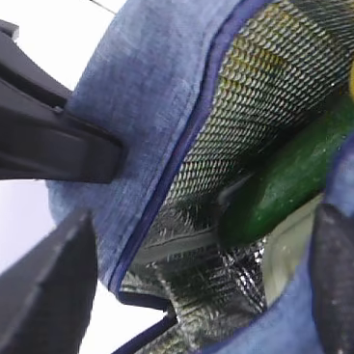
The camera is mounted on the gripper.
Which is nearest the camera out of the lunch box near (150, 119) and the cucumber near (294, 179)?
The lunch box

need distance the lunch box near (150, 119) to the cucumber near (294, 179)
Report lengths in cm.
11.5 centimeters

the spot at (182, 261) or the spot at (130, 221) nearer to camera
The spot at (130, 221)

